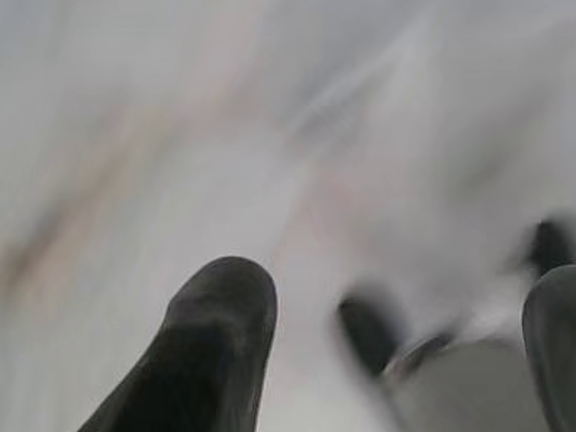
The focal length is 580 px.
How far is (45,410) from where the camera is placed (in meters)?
0.64

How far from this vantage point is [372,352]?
0.62 metres

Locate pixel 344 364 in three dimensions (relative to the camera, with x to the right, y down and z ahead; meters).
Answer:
(0.062, 0.162, 0.621)

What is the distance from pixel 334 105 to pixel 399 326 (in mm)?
254

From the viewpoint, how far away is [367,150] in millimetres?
648

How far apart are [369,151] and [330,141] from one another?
0.147 feet

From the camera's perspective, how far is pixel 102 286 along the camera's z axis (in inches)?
25.33

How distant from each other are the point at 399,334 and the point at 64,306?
1.183ft

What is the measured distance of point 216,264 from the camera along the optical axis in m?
0.10

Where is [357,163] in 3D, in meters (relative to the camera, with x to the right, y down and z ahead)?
(0.078, -0.057, 0.644)

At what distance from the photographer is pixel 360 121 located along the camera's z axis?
651mm

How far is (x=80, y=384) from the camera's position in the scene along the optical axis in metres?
0.64

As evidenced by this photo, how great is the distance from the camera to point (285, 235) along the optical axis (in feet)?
2.08

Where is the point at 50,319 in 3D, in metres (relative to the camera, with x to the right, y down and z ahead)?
(-0.250, 0.112, 0.643)

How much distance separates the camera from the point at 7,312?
64.6cm
